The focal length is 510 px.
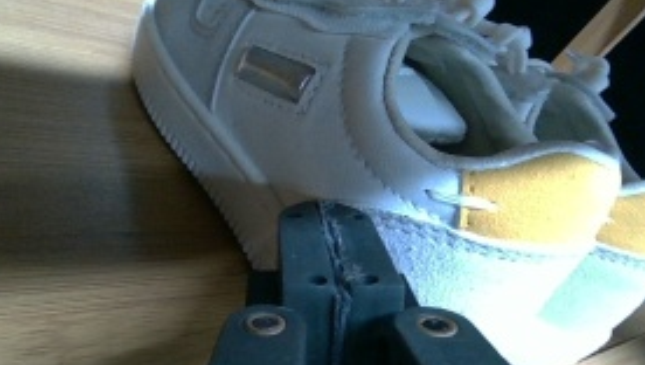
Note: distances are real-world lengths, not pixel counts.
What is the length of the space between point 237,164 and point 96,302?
42mm

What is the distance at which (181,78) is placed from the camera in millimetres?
130

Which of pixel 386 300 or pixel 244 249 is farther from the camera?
pixel 244 249

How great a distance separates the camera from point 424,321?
71 mm

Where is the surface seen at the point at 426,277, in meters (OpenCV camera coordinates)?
(0.019, 0.017, 0.094)

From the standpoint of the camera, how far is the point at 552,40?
124.7cm

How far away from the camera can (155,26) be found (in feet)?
0.474

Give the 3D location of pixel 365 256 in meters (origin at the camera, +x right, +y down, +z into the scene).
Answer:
(0.007, 0.012, 0.081)

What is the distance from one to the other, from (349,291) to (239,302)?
0.053 meters

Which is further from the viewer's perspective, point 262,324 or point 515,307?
point 515,307

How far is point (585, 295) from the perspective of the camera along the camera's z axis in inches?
5.50

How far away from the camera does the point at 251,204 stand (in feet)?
0.365

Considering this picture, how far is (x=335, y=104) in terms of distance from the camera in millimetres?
98

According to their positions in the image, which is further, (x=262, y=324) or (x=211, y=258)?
(x=211, y=258)

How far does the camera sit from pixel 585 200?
9.9cm

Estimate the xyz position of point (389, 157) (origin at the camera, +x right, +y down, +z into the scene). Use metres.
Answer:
(0.012, -0.004, 0.093)

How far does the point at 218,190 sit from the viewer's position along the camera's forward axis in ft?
0.401

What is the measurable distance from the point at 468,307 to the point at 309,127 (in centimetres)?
4.6

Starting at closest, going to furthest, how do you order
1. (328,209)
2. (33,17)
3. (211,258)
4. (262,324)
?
1. (262,324)
2. (328,209)
3. (211,258)
4. (33,17)

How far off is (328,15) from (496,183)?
0.051 metres

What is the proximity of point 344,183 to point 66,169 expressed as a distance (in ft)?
0.236

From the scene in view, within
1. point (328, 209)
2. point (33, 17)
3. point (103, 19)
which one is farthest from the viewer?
point (103, 19)
